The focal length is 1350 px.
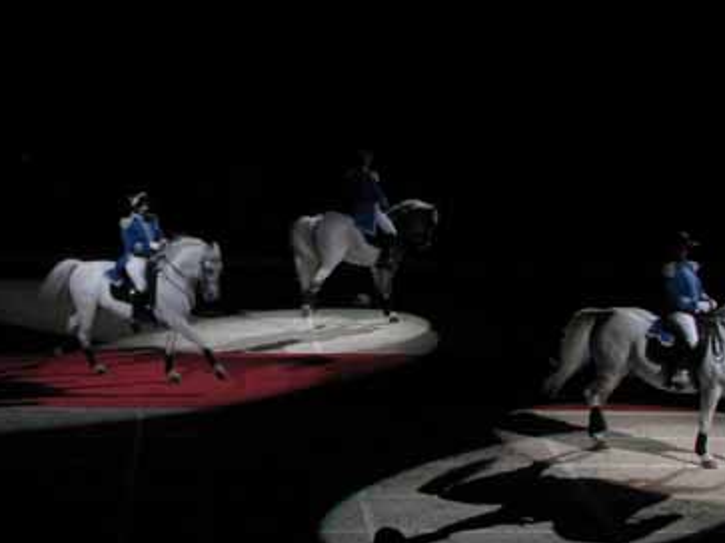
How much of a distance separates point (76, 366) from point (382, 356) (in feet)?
10.4

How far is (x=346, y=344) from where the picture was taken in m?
14.7

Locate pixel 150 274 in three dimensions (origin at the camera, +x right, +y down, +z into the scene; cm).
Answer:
(-195, 3, 1239)

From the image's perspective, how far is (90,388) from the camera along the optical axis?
12.2 meters

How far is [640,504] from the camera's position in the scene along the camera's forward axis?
977 cm

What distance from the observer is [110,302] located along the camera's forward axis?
12848 millimetres

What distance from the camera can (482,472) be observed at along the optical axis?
10326 millimetres

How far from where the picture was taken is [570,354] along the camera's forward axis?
10971 millimetres

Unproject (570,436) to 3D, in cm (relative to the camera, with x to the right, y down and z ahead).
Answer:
(172, 137, 1146)

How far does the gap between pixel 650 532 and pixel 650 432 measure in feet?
8.65

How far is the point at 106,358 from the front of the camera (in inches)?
535

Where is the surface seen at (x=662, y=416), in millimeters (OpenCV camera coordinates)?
(2654, 1287, 12349)

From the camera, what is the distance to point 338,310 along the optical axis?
668 inches

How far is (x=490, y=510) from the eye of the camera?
9.49m
